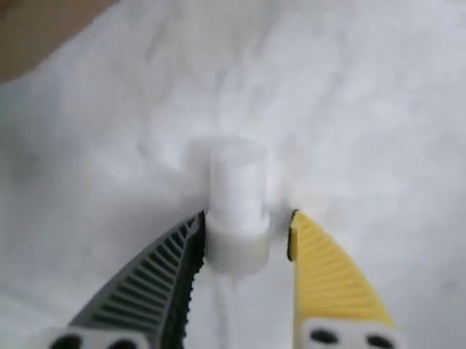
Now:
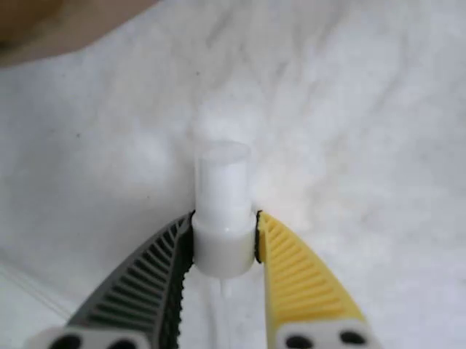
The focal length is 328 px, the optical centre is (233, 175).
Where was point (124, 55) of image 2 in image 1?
[73, 71]
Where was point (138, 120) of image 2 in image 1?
[95, 133]
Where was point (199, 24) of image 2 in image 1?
[143, 34]
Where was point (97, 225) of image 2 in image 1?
[69, 238]
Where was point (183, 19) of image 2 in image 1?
[127, 30]
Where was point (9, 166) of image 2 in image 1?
out of view
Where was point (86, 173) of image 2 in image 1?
[51, 189]
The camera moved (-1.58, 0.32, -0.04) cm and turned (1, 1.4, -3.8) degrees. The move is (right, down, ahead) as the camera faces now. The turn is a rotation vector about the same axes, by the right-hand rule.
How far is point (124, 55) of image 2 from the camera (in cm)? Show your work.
Match in image 1: (73, 71)
Lens distortion: small
Corrected for the turn = (73, 71) rotated by (-1, -1.4, 3.8) degrees = (71, 65)
Shift in x = 71 - 124 = -53 px
Pixels from centre = 71 - 233 = -162 px
Depth = (focal length * move right - pixels from centre * move ahead) / shift = (328 * (-1.58) - (-162) * (-0.04)) / (-53) = (-518.24 - 6.48) / (-53) = -524.72 / (-53) = 9.9 cm
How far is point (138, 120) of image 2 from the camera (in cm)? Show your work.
Match in image 1: (95, 133)
Lens distortion: small
Corrected for the turn = (95, 133) rotated by (-1, -1.4, 3.8) degrees = (89, 129)
Shift in x = 89 - 138 = -49 px
Pixels from centre = 89 - 233 = -144 px
Depth = (focal length * move right - pixels from centre * move ahead) / shift = (328 * (-1.58) - (-144) * (-0.04)) / (-49) = (-518.24 - 5.76) / (-49) = -524 / (-49) = 10.7 cm
